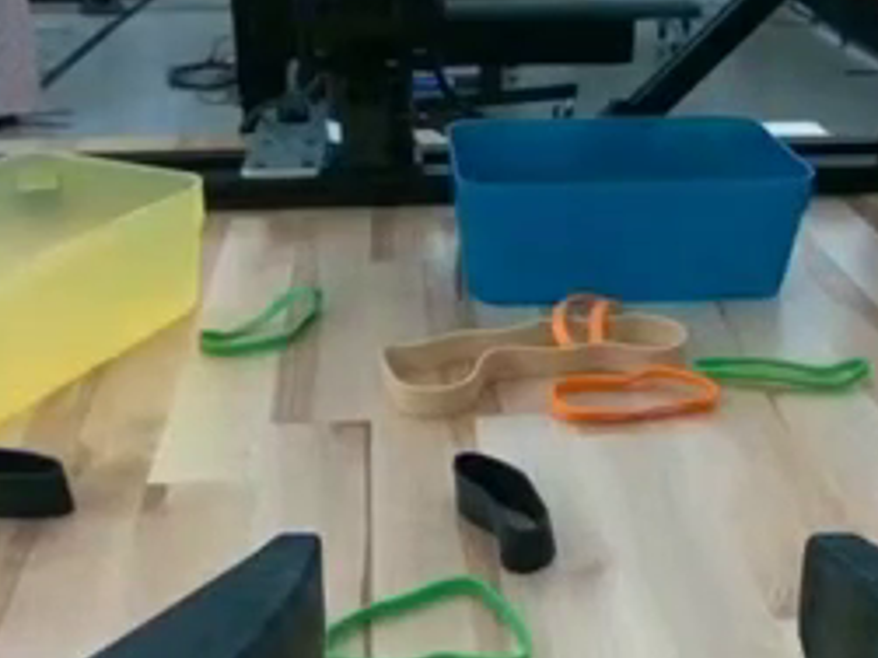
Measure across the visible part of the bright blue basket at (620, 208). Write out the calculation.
Real size ≈ 17.8 cm
Edges: (459, 211), (802, 211)
Size in the image = 802 − 459 = 343 px
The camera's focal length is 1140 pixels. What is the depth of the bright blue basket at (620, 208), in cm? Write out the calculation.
Depth = focal length × real size ÷ size in the image = 1140 × 17.8 ÷ 343 = 59.2 cm
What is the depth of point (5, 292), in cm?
47.2
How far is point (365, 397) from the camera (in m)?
0.508
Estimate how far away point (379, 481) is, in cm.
44.5
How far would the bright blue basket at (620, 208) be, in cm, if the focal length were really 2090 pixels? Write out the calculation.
Depth = focal length × real size ÷ size in the image = 2090 × 17.8 ÷ 343 = 108.5 cm
